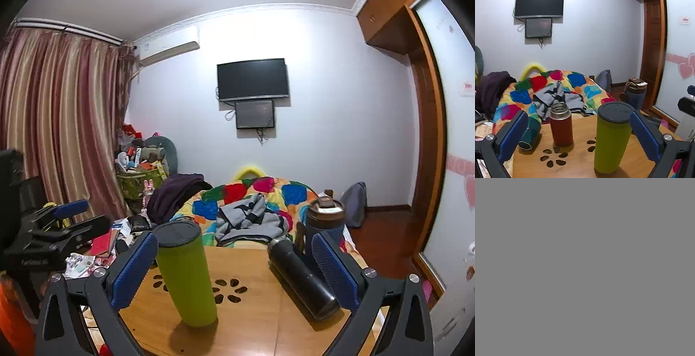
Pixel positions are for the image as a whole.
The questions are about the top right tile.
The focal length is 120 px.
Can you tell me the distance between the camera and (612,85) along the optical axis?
2.539m

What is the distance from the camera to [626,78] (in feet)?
8.590

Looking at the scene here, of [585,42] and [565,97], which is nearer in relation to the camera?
[565,97]

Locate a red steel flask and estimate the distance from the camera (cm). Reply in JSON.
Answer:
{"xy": [560, 125], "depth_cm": 30.0}

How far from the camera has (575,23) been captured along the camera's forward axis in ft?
5.807

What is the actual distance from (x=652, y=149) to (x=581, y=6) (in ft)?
7.018

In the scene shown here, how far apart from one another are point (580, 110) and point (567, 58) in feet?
4.761

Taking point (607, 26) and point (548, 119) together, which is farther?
point (607, 26)

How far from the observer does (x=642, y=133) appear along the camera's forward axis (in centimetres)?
8.7

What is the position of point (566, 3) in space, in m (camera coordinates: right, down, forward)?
(-0.287, -1.349, 1.582)

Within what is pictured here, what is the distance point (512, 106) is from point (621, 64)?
87.04 inches

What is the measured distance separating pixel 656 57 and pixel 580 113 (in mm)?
2193

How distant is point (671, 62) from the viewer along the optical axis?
126.6 centimetres

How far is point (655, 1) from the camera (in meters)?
1.678

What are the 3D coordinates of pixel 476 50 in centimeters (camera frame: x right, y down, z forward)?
(-161.6, -52.3, 121.4)

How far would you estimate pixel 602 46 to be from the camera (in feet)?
6.927

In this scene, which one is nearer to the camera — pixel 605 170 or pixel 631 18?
pixel 605 170

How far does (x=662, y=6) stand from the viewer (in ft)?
3.530

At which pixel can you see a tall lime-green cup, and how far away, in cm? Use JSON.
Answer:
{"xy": [610, 140], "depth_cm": 18.7}
